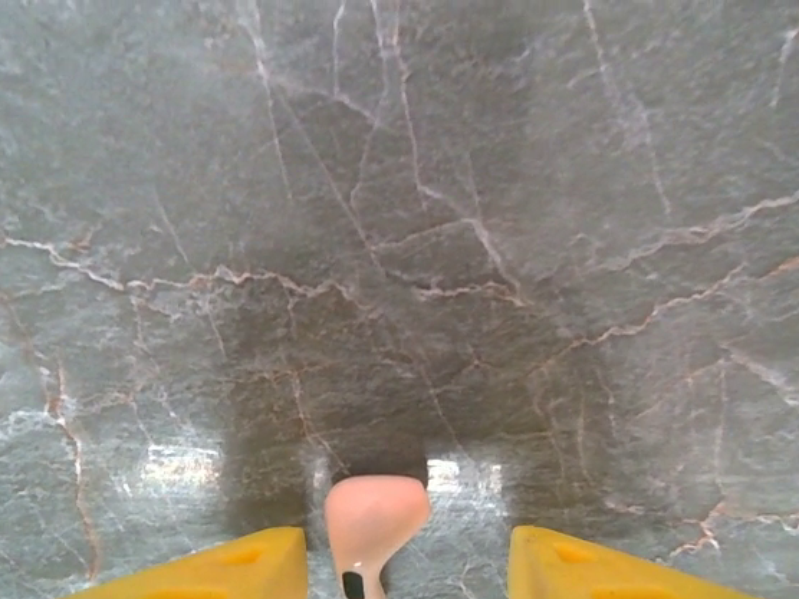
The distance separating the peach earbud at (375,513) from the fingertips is 10 millimetres.
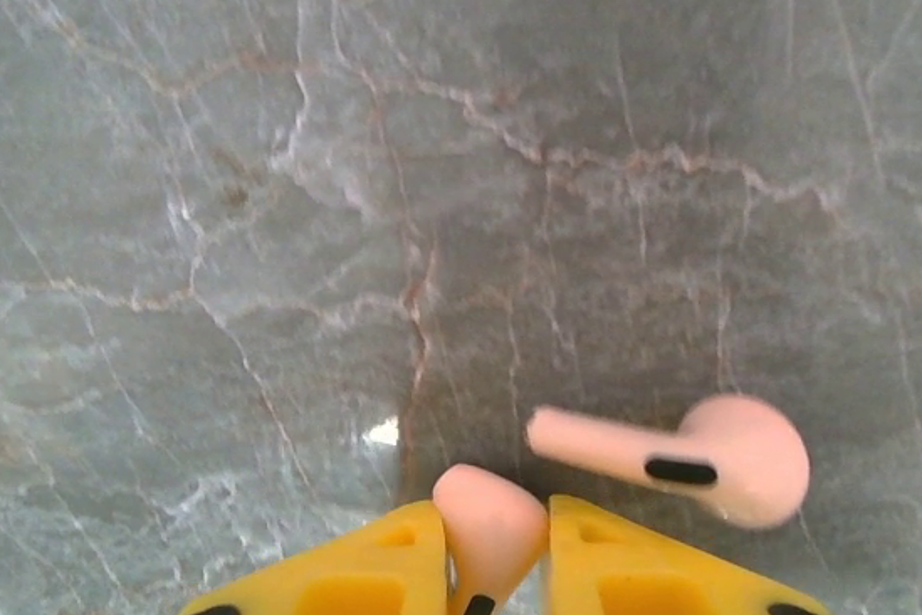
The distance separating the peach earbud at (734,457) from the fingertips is 37 millimetres.
